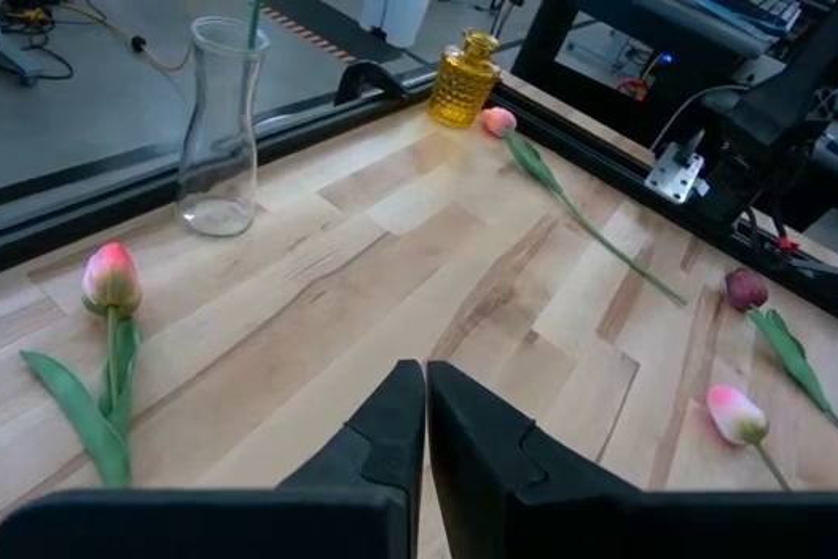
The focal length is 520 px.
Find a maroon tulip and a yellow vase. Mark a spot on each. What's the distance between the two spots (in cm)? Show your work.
Maroon tulip: at (744, 284), depth: about 51.4 cm
Yellow vase: at (467, 72), depth: about 58.8 cm
Offset in the image plane: about 36.1 cm
Depth offset = 58.8 - 51.4 = 7.4 cm
Straight-line distance = sqrt(offset in the image plane^2 + depth offset^2) = sqrt(36.1^2 + 7.4^2) = 36.9 cm
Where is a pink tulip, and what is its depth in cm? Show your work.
Location: (110, 284)
Edge pixels: (112, 242), (112, 306)
Span in the image = 306 - 242 = 64 px
Real span: about 3.9 cm
Depth = focal length * real span / span in the image = 520 * 3.9 / 64 = 31.7 cm
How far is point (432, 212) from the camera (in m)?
0.489
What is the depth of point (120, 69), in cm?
213.5
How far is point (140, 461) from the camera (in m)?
0.261
